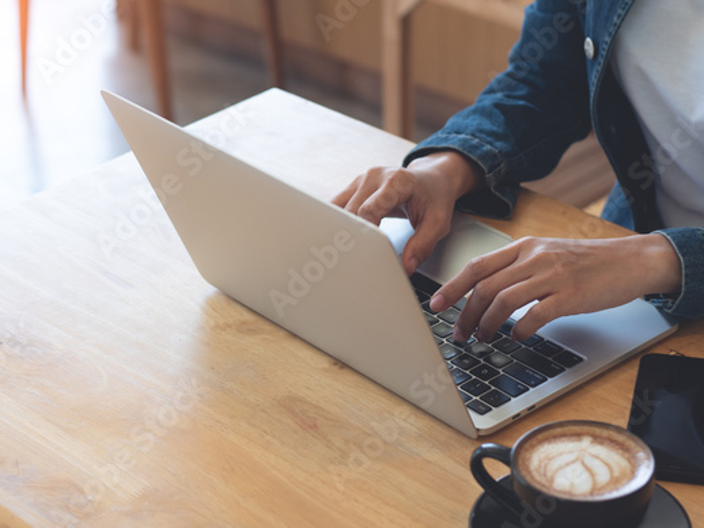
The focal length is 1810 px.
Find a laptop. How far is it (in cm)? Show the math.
Position in the image: (368, 287)
Edge pixels: (103, 99), (576, 384)
Size in the image = √((576 - 103)² + (384 - 99)²) = 552 px
Real size ≈ 40.0 cm
Distance from the camera = focal length · real size / size in the image = 1810 · 40.0 / 552 = 131.2 cm
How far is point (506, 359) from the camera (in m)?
1.345
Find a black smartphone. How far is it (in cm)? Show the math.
Position in the image: (687, 416)
Edge pixels: (673, 356), (703, 485)
Size in the image = √((703 - 673)² + (485 - 356)²) = 132 px
Real size ≈ 9.4 cm
Distance from the camera = focal length · real size / size in the image = 1810 · 9.4 / 132 = 128.9 cm
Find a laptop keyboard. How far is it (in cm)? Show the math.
Position in the image: (492, 357)
Edge pixels: (411, 283), (545, 382)
Size in the image = √((545 - 411)² + (382 - 283)²) = 167 px
Real size ≈ 12.3 cm
Distance from the camera = focal length · real size / size in the image = 1810 · 12.3 / 167 = 133.3 cm
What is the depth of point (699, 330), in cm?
138.7
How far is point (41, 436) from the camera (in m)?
1.287
